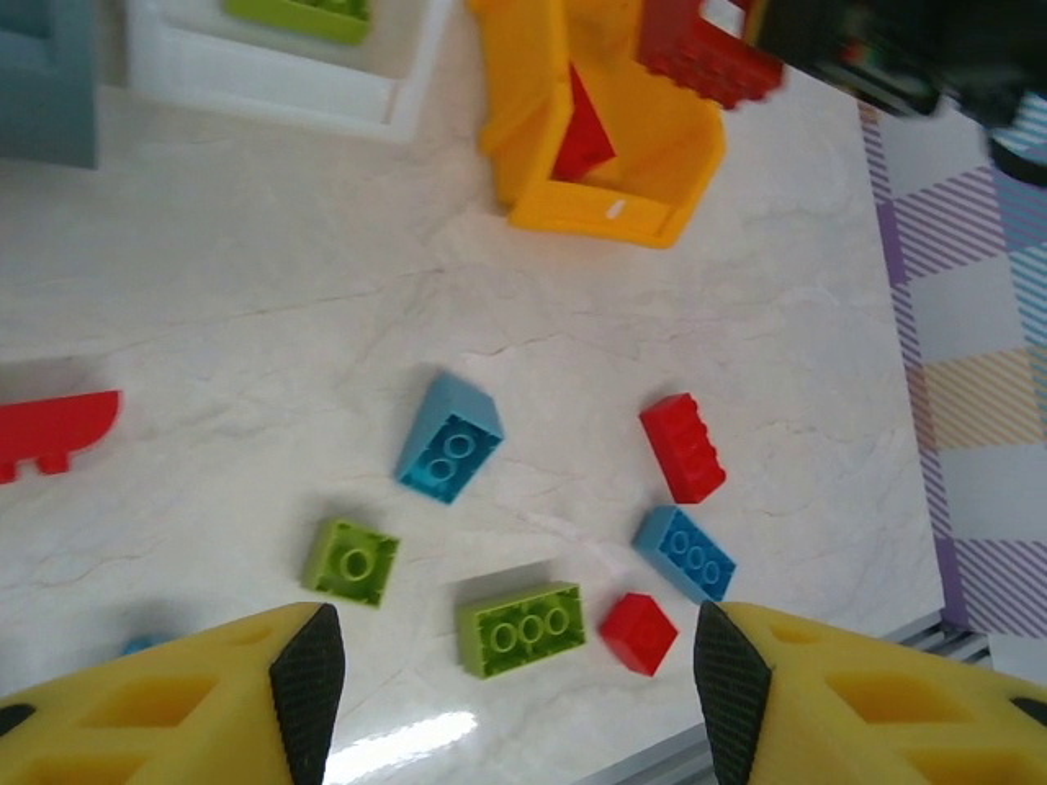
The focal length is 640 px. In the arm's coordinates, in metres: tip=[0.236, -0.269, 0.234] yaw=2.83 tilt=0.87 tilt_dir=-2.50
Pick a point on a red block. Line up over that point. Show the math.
Red block: pixel (638, 630)
Where the gripper would land: (222, 573)
Offset right in the picture: about 0.212 m
Offset up in the picture: about -0.037 m
Picture right, in the arm's axes = (cos(yaw), sin(yaw)) = (cos(2.83), sin(2.83)) = (-0.952, 0.307)
Picture up, in the arm's axes = (-sin(yaw), cos(yaw)) = (-0.307, -0.952)
Move = offset right * picture right + offset up * picture up = 0.212 * (-0.952, 0.307) + (-0.037) * (-0.307, -0.952) = (-0.190, 0.100) m
New position = tip + move = (0.236, -0.269) + (-0.190, 0.100) = (0.046, -0.169) m
Distance to move = sqrt((-0.190)^2 + 0.100^2) = 0.215 m
Lined up to begin with (within 0.02 m)? 0.215 >= 0.02, so no
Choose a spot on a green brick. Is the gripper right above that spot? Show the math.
Green brick: pixel (514, 630)
Where the gripper would land: (222, 573)
Offset right in the picture: about 0.131 m
Offset up in the picture: about -0.030 m
Picture right, in the arm's axes = (cos(yaw), sin(yaw)) = (cos(2.83), sin(2.83)) = (-0.952, 0.307)
Picture up, in the arm's axes = (-sin(yaw), cos(yaw)) = (-0.307, -0.952)
Move = offset right * picture right + offset up * picture up = 0.131 * (-0.952, 0.307) + (-0.030) * (-0.307, -0.952) = (-0.116, 0.069) m
New position = tip + move = (0.236, -0.269) + (-0.116, 0.069) = (0.120, -0.200) m
Distance to move = sqrt((-0.116)^2 + 0.069^2) = 0.135 m
Lined up (within 0.02 m)? 0.135 >= 0.02, so no
